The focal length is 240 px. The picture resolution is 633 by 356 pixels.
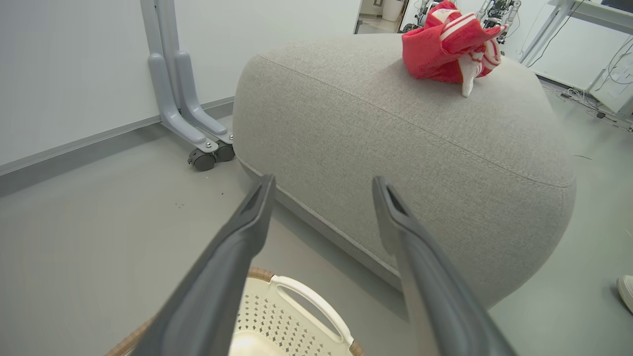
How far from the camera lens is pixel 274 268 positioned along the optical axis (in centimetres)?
46.0

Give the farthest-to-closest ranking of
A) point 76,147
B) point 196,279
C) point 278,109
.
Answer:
1. point 76,147
2. point 278,109
3. point 196,279

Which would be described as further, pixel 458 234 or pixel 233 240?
pixel 458 234

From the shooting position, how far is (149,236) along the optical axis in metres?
0.461

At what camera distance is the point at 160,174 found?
23.07 inches

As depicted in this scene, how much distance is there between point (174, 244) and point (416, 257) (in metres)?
0.504

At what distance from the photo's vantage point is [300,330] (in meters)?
0.303

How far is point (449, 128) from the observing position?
29.1 centimetres

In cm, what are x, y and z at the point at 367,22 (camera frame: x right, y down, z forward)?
(83.4, -241.8, 390.1)

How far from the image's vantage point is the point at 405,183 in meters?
0.302

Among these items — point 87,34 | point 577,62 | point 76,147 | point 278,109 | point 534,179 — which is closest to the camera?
point 534,179

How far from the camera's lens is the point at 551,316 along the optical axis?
47.3 centimetres

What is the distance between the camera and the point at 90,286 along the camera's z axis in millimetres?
373

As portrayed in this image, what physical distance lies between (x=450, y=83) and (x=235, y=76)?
2.170 ft

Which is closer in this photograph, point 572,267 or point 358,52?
point 358,52

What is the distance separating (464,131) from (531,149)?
0.079m

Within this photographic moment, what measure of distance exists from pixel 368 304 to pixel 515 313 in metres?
0.311

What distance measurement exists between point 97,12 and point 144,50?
0.357ft

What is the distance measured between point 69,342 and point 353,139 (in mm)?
490

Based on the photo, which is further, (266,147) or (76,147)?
(76,147)

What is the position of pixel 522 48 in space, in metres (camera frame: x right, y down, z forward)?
(2.512, -1.492, 2.813)

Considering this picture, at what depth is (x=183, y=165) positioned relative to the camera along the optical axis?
0.625m

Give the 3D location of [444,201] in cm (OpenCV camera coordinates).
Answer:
(15.2, 3.7, 28.4)
